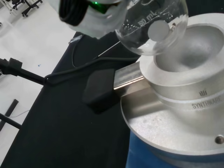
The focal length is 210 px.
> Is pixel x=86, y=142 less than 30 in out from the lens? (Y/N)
Y
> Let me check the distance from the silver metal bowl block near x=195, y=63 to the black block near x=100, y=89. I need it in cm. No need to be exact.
They're about 8 cm apart.
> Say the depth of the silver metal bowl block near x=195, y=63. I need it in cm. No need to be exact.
16 cm, roughly.
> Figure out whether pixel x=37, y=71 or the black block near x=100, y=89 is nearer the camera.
The black block near x=100, y=89 is closer.
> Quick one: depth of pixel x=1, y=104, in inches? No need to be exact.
104 in, roughly.
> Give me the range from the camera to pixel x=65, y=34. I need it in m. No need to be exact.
Around 3.26 m.
